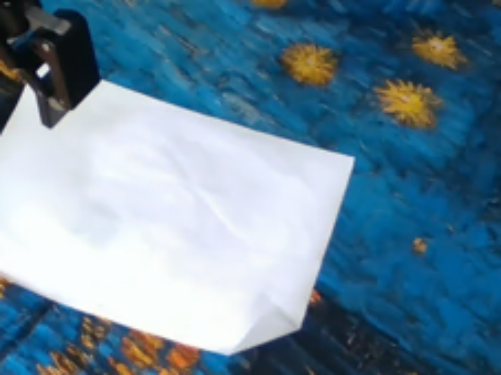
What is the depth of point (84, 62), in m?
0.573
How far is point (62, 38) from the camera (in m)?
0.546
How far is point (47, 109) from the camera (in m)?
0.617
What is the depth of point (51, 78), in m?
0.568
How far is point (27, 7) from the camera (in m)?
0.555
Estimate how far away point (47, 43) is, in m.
0.542
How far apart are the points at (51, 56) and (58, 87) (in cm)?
2.7
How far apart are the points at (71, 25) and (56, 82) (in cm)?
3.8
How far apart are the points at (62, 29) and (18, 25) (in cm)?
2.8
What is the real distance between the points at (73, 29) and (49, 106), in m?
0.079
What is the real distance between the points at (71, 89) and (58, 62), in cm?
3.2
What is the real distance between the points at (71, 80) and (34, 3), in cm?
5.1
